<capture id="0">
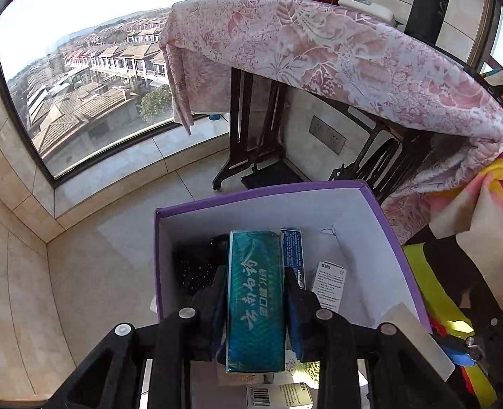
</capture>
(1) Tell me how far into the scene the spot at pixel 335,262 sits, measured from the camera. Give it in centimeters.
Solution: 28.3 cm
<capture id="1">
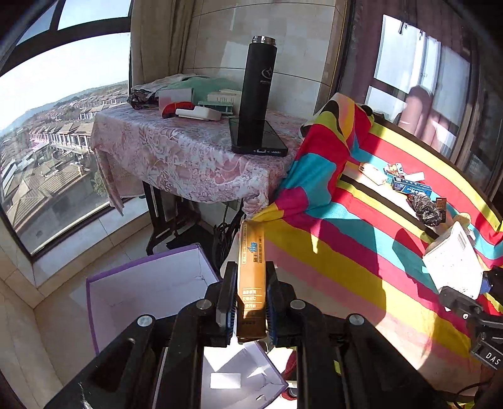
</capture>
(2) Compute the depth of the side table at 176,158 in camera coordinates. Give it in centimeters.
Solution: 29.3 cm
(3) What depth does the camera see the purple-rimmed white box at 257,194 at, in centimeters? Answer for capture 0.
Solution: 21.4 cm
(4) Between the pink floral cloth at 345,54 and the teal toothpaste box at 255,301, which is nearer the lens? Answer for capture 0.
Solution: The teal toothpaste box
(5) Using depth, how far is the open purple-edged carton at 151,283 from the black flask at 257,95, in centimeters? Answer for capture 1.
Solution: 44.5 cm
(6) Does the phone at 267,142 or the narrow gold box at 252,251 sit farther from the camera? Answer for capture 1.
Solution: The phone
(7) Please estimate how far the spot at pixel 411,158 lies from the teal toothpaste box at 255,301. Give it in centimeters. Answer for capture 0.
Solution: 38.3 cm
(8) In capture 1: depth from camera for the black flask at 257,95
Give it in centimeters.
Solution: 35.4 cm
